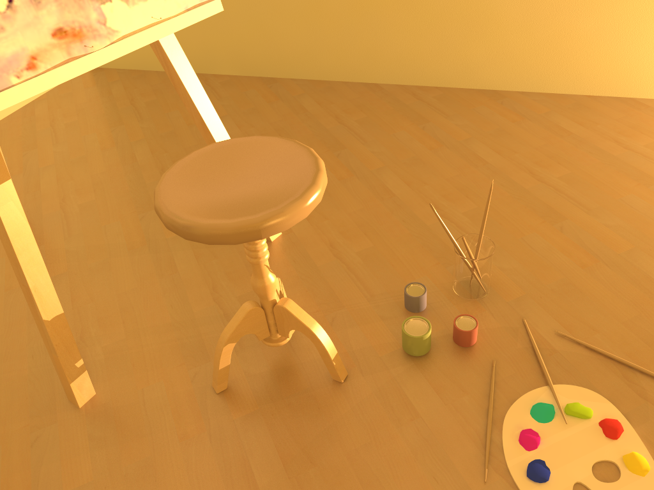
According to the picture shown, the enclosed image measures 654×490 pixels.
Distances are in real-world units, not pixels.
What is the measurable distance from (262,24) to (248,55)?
19cm

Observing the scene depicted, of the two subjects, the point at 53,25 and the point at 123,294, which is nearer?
the point at 53,25

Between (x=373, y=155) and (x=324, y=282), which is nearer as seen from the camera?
(x=324, y=282)

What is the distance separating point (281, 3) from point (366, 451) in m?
2.14

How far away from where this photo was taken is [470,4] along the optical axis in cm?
235

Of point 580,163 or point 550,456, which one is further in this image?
point 580,163

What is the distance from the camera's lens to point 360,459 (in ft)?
4.01

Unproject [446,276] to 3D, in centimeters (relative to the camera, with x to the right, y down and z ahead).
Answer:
(34, 9, 164)

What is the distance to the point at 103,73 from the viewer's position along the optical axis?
3.22 m

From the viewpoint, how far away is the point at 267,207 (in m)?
1.04

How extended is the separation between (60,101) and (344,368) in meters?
2.37

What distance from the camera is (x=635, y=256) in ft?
5.31

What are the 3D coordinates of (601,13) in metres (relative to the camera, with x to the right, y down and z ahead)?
(1.07, -0.90, 2.20)

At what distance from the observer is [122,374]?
1475 mm

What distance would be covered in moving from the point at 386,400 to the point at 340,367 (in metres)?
0.13

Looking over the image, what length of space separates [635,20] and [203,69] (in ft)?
6.69

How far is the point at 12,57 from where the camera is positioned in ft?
3.63

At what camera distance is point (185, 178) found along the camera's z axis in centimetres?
115

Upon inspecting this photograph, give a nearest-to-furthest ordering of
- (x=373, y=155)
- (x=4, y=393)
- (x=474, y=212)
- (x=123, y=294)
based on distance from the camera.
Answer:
(x=4, y=393) < (x=123, y=294) < (x=474, y=212) < (x=373, y=155)

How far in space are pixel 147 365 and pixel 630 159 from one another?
175 cm

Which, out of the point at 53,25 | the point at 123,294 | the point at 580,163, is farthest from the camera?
the point at 580,163

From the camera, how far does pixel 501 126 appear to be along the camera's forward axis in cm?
228

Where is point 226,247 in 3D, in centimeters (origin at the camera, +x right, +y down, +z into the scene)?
(-33, 1, 185)
